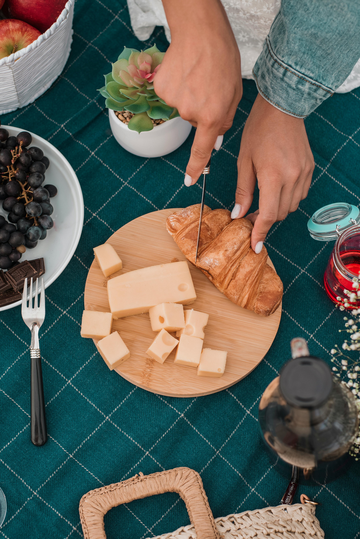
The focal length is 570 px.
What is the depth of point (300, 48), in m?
0.573
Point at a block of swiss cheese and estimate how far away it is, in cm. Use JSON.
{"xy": [150, 289], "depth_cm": 65.5}
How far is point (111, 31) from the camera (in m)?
0.756
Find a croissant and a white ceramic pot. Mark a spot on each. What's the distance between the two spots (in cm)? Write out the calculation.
Croissant: at (227, 257), depth ≈ 64.5 cm
White ceramic pot: at (151, 138), depth ≈ 67.4 cm
Gap across the image ≈ 16.7 cm
Depth gap = 67.4 - 64.5 = 2.9 cm
Total distance = √(gap across the image² + depth gap²) = √(16.7² + 2.9²) = 16.9 cm
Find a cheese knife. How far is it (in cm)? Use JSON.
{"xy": [201, 210], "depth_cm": 64.0}
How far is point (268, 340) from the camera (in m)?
0.657
